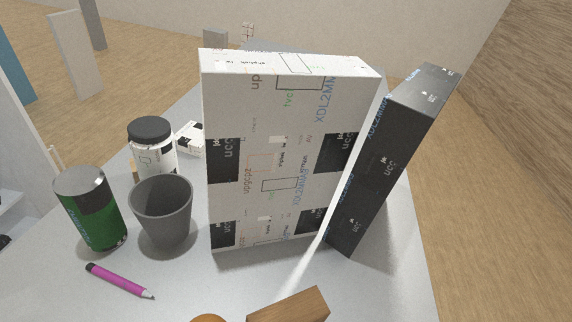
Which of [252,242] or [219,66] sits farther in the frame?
[252,242]

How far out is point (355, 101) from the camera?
11.46 inches

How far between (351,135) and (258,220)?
0.182m

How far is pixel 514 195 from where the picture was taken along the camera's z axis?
7.171ft

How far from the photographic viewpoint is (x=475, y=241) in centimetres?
174.8

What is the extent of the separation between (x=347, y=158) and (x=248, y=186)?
136 mm

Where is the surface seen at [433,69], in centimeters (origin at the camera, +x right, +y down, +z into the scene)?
(21.3, -13.2, 38.2)

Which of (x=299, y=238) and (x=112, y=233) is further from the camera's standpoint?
(x=299, y=238)

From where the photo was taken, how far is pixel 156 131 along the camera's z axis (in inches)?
15.05

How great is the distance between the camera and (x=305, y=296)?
34.2 centimetres

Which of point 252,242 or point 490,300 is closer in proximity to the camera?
point 252,242

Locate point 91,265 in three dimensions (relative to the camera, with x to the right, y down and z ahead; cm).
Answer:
(-26.9, 14.5, 36.4)

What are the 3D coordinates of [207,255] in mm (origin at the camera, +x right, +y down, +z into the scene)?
(-122, 148, 412)

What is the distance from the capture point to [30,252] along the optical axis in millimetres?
375

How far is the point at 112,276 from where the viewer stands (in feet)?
1.175

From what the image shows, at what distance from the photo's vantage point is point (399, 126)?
0.290 metres

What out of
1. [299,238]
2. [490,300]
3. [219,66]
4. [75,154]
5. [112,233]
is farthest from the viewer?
[75,154]

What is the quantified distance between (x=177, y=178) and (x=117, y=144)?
6.036 ft

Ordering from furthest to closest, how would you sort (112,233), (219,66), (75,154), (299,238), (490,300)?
(75,154) → (490,300) → (299,238) → (112,233) → (219,66)

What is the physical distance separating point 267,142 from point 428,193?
2.086m

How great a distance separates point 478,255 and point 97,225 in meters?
2.041

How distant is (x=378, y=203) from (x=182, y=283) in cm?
29.7

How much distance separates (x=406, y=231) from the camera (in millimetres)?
510
